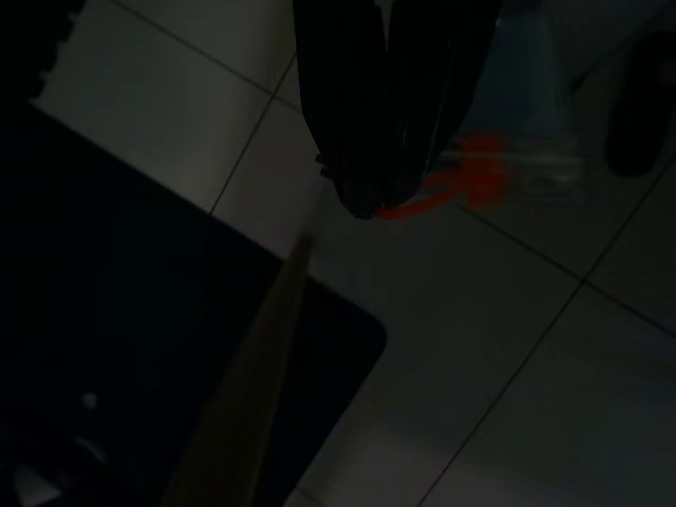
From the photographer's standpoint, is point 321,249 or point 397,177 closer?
point 397,177

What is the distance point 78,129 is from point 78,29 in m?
0.17

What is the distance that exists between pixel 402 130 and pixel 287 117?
0.68 meters

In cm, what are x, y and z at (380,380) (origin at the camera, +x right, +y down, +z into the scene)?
(7.7, 21.3, 74.4)

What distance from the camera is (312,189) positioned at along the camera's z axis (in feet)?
2.37

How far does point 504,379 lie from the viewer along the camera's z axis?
0.71m

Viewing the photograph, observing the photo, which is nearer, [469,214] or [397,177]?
[397,177]

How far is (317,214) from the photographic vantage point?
2.380 ft

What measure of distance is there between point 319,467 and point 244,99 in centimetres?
67.4

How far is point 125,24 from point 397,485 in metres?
0.95

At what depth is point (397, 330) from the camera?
0.73m

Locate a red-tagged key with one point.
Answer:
(466,181)

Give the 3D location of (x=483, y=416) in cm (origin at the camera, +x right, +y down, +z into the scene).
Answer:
(25.2, 27.0, 72.3)

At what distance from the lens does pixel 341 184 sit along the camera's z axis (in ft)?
0.31

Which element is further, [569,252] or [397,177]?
[569,252]

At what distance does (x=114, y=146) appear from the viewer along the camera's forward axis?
764 mm

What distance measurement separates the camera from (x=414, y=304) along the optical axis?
71.8 cm

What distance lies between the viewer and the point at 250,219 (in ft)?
2.44
